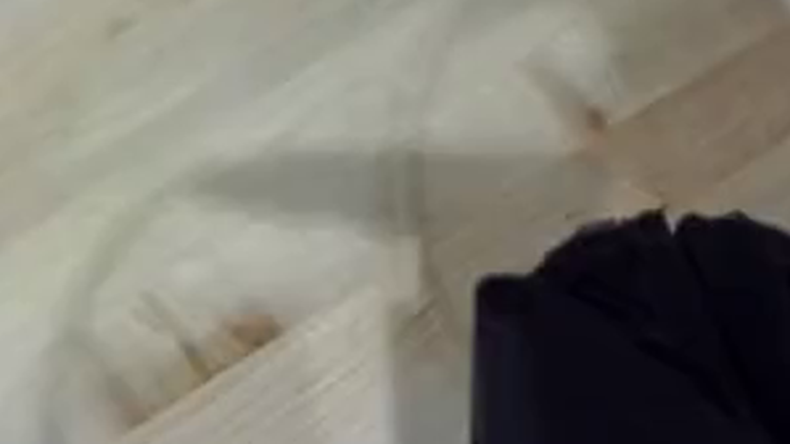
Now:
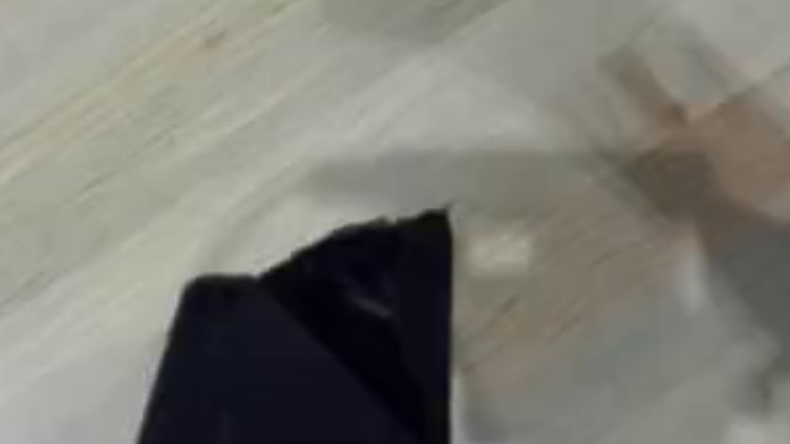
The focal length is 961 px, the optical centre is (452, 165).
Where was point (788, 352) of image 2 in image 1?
hidden
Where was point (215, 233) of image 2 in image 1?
[112, 234]
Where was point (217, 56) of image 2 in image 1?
[121, 46]
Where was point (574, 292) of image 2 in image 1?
hidden
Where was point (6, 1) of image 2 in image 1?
out of view
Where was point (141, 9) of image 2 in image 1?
out of view
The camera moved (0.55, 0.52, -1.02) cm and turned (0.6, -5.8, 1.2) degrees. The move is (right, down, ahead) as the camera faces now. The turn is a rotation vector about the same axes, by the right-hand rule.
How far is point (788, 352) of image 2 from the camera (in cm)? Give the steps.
Same point in image 1: hidden, so can't triangulate
Depth ≈ 41.2 cm
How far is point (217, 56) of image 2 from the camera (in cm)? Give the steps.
Same point in image 1: (121, 46)
Lens distortion: small
Without the rotation = (121, 46) rotated by (-0.6, 5.8, -1.2) degrees = (225, 65)
Disparity in y = 65 - 56 = 9 px, too small to triangulate
Depth ≈ 42.9 cm
